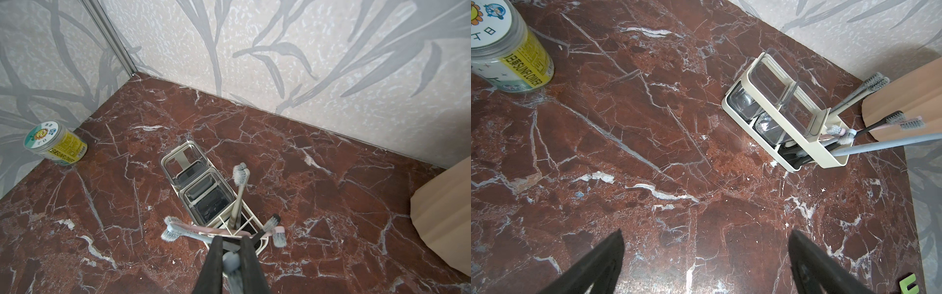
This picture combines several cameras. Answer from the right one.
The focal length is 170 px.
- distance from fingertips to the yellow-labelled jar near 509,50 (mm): 284
